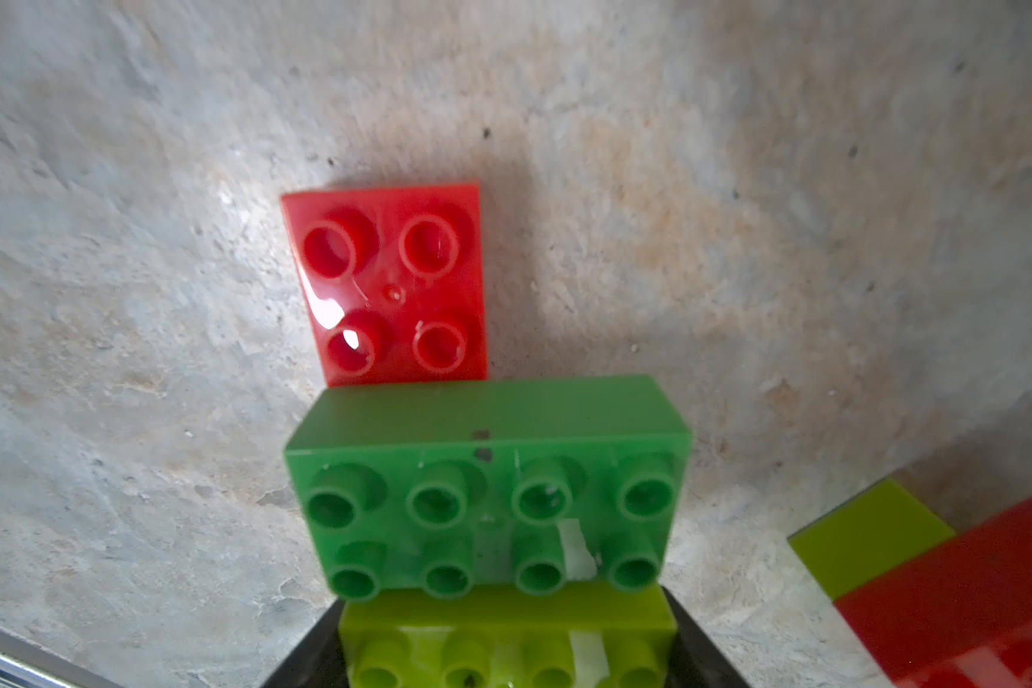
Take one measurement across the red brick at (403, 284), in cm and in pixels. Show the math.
Physical size ≈ 3.2 cm
Opposite edges: (303, 290), (482, 281)
Size in pixels = √((482 - 303)² + (290 - 281)²) = 179 px
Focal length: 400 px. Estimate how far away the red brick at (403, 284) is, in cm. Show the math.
Depth = focal length · physical size / size in pixels = 400 · 3.2 / 179 = 7.2 cm
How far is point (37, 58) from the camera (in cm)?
7.3
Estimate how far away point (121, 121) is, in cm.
7.7
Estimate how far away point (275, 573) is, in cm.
13.3
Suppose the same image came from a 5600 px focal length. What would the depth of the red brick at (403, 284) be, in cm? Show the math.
Depth = focal length · physical size / size in pixels = 5600 · 3.2 / 179 = 100.1 cm
